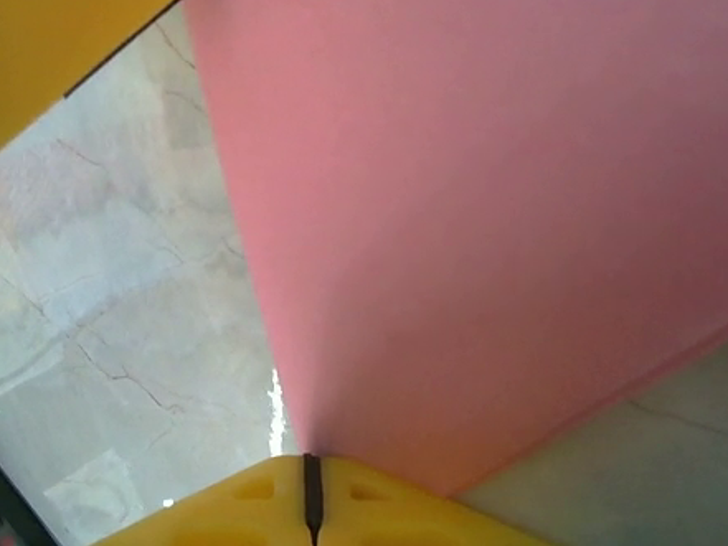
If you measured straight from the spot at (37, 302) to the spot at (144, 528) with a ruler, what would you get?

10.9 centimeters

The spot at (430, 337) vs the spot at (37, 302), which is nearer the lens?

the spot at (430, 337)

What's the distance from my viewpoint to the spot at (63, 144)?

11.0 centimeters

Camera distance of the spot at (314, 271)?

7.8 centimeters

